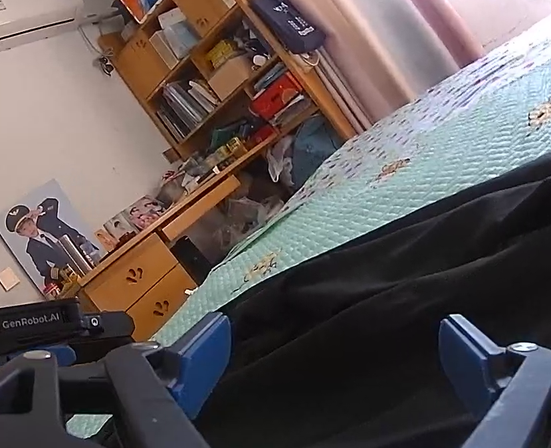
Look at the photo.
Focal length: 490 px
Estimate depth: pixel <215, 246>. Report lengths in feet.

8.6 feet

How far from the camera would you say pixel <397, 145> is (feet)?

3.9 feet

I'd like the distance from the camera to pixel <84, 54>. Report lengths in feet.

9.2 feet

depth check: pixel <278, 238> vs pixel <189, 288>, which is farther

pixel <189, 288>

